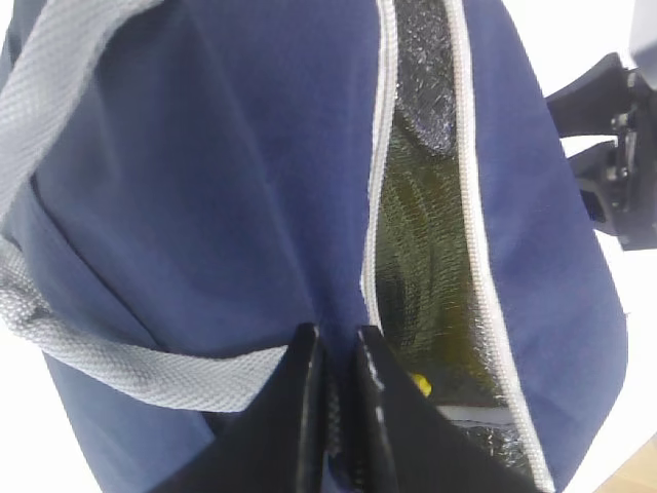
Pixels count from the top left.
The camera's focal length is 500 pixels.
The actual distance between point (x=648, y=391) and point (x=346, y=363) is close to 46.4 cm.
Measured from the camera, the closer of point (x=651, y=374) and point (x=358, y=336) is point (x=358, y=336).
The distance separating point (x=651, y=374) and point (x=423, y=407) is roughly 47.8 cm.
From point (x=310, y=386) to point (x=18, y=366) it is 25.5 cm.
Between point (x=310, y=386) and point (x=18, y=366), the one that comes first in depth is point (x=310, y=386).
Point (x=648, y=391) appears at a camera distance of 45.5 cm.
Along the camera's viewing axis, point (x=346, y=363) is 10.5 cm out.
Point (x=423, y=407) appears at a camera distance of 8.2 cm.
